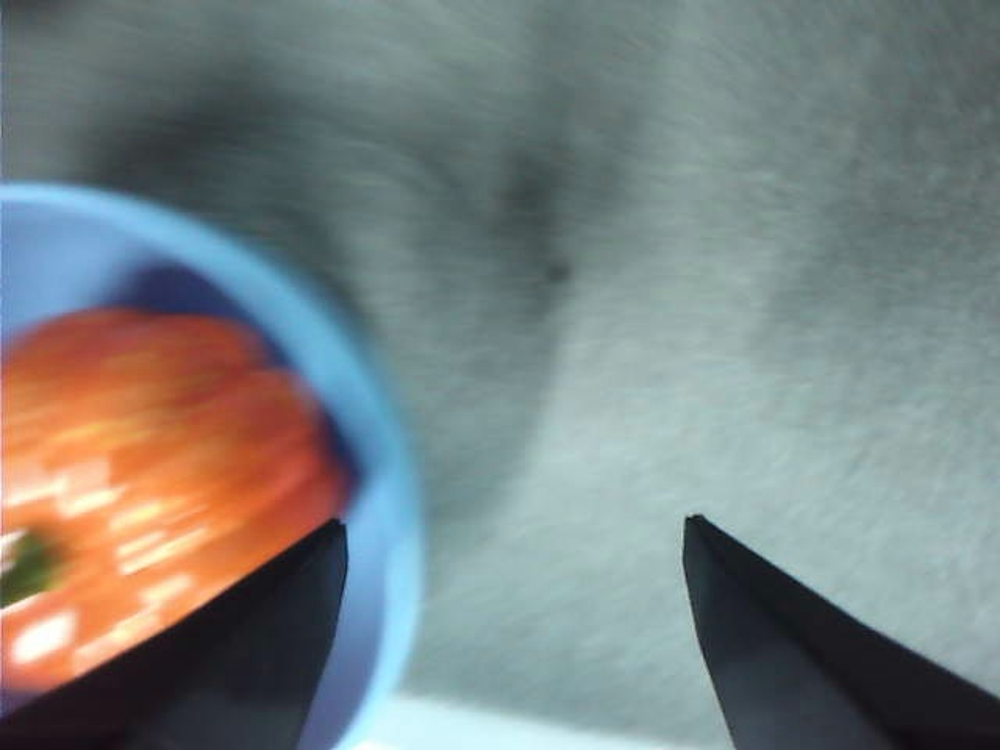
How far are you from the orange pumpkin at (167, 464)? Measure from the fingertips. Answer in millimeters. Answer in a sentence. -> From the fingertips, the distance to the orange pumpkin at (167, 464) comes to 66 millimeters.
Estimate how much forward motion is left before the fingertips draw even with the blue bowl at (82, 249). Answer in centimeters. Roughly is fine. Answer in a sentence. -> The approach depth from the fingertips to the blue bowl at (82, 249) is about 5 centimeters.
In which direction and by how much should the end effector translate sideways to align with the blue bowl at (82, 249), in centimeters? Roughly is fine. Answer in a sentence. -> To line the gripper up with the blue bowl at (82, 249), it needs to move 10 centimeters to the left.
